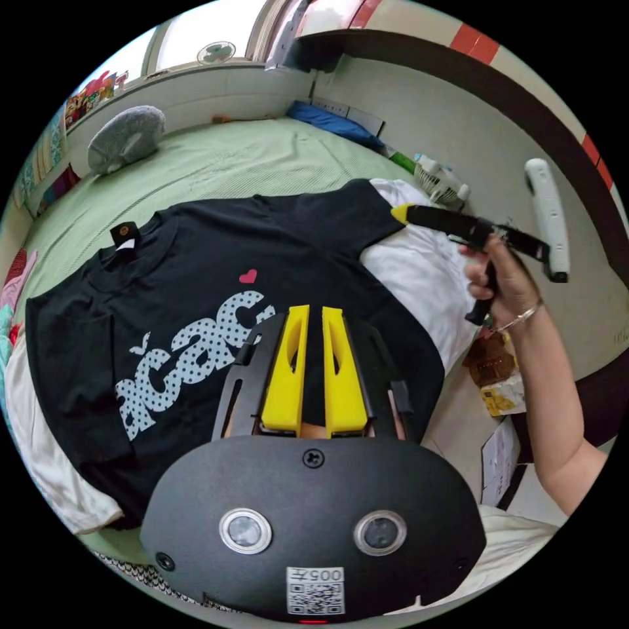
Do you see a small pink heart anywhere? yes
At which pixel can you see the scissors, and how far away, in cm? I can't spot any scissors.
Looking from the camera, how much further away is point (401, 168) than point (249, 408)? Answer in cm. Point (401, 168) sits deeper in the scene than point (249, 408), by 80.5 centimetres.
